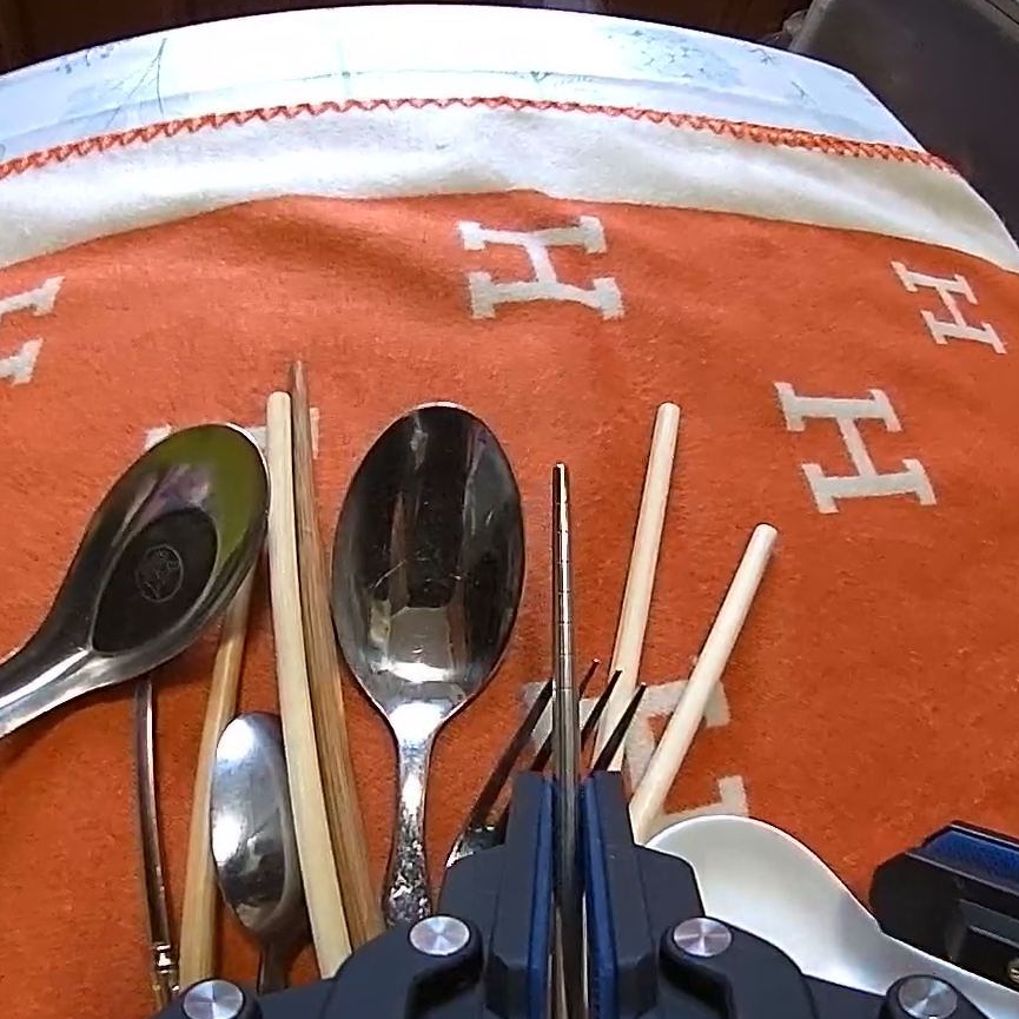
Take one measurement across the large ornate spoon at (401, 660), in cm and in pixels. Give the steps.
Physical size ≈ 3.1 cm
Endpoints: (340, 656), (495, 668)
Size in pixels = √((495 - 340)² + (668 - 656)²) = 155 px
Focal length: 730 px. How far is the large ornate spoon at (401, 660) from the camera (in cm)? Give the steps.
Depth = focal length × physical size / size in pixels = 730 × 3.1 / 155 = 14.6 cm
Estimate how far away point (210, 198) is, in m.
0.191
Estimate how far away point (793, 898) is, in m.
0.138
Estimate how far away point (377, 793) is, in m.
0.138
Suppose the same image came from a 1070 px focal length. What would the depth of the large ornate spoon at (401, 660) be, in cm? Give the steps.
Depth = focal length × physical size / size in pixels = 1070 × 3.1 / 155 = 21.4 cm
